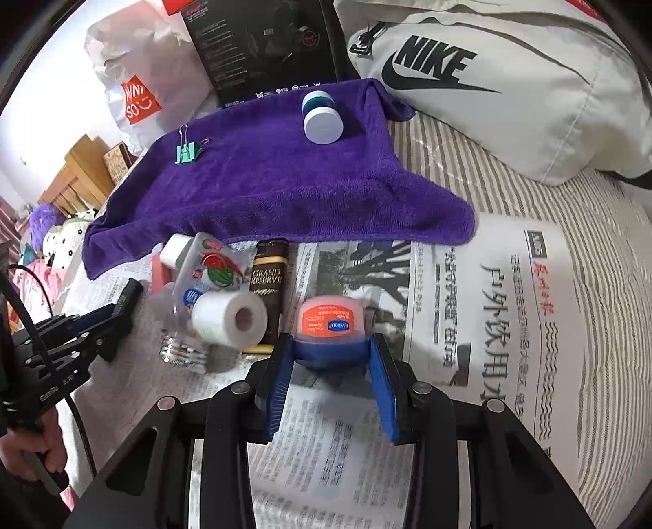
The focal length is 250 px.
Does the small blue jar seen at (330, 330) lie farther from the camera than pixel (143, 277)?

no

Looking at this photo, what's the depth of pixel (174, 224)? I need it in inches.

6.4 in

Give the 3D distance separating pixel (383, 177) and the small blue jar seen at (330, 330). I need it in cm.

8.5 cm

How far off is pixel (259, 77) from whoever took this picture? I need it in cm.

28.4 cm

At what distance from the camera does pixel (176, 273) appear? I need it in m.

0.176 m

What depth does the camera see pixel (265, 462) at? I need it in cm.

9.9 cm

